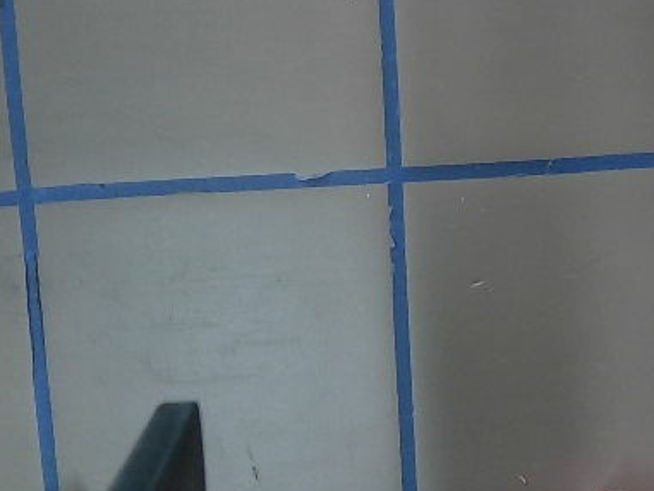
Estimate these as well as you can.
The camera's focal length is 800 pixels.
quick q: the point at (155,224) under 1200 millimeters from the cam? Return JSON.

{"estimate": true}

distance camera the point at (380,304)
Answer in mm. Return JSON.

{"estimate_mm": 518}

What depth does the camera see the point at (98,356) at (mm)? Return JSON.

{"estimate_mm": 536}

